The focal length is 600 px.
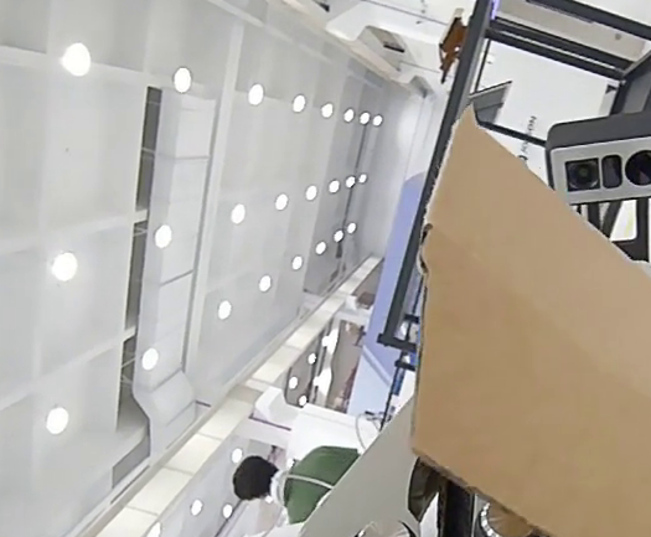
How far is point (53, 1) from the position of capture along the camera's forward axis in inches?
151.09

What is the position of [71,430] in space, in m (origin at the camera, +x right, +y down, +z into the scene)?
(-1.779, 1.150, 4.466)

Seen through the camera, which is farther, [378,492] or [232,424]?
[232,424]

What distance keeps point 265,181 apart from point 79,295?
7.170ft

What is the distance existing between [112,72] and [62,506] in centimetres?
292.5

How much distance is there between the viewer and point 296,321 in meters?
6.419

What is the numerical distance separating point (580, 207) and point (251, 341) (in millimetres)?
6040

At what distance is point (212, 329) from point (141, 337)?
92.8 cm

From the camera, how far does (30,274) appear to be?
398.9 cm

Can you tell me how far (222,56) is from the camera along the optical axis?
5.255 m

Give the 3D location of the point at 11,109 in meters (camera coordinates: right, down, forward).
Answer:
(-1.647, -0.806, 3.702)

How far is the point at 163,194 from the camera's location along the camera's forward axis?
4.982m

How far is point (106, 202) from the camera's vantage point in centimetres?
444.5

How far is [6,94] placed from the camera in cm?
366.8

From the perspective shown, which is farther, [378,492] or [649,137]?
[649,137]

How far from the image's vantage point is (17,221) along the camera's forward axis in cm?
384.6

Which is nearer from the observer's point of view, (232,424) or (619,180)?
(619,180)

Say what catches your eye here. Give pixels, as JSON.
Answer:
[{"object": "carton", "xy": [575, 426]}]
